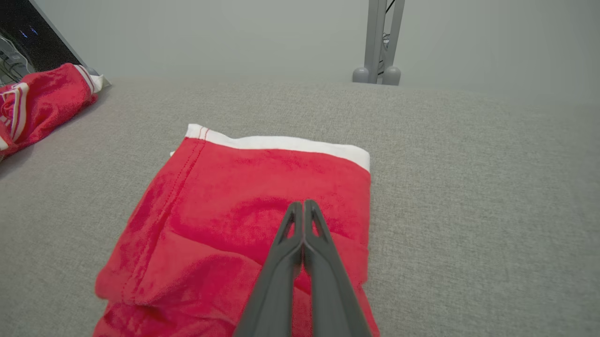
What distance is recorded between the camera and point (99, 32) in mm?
675

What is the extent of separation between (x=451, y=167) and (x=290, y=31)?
1.658 ft

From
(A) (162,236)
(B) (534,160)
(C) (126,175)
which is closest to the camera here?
(A) (162,236)

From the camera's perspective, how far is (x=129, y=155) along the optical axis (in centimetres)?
25.7

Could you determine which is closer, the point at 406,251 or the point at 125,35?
the point at 406,251

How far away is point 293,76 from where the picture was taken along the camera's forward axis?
2.034ft

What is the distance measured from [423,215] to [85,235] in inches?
11.38

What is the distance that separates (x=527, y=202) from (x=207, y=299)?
0.237m

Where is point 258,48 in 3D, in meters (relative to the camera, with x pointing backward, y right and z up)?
(-0.586, -0.107, 0.357)

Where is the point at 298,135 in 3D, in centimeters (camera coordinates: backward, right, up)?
(-24.3, -0.1, 5.5)

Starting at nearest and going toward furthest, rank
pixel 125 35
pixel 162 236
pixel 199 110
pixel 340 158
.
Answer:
pixel 162 236 < pixel 340 158 < pixel 199 110 < pixel 125 35

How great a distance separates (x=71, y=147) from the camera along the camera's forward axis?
0.940 ft

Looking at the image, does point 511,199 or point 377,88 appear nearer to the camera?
point 511,199

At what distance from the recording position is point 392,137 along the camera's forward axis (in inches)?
9.02

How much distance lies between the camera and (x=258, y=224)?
142 mm

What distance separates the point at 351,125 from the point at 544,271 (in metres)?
0.192

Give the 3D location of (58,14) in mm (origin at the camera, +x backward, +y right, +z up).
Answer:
(-653, -745, 537)

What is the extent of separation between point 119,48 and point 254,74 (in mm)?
464

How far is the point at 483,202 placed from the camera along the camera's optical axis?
17.6 cm

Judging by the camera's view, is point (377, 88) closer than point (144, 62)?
Yes

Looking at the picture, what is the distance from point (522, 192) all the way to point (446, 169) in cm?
5.9

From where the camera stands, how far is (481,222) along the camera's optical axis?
0.546ft

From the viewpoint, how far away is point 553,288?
137 mm
